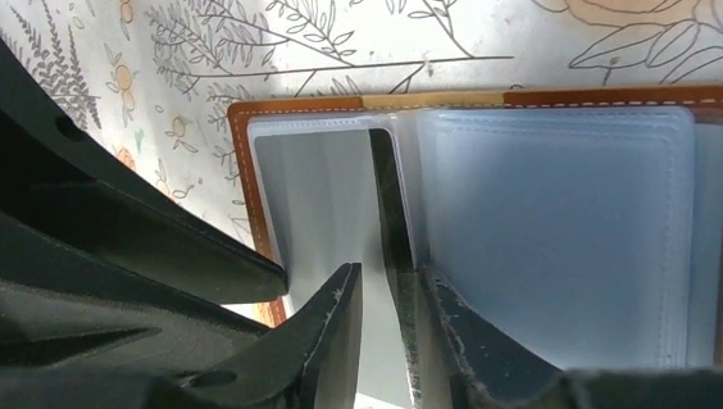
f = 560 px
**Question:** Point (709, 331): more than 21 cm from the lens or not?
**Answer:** no

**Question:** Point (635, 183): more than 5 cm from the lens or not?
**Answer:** yes

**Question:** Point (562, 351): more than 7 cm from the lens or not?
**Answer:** yes

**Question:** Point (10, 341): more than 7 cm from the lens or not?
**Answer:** yes

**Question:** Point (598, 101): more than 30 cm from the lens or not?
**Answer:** no

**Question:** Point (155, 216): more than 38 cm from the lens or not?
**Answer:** no

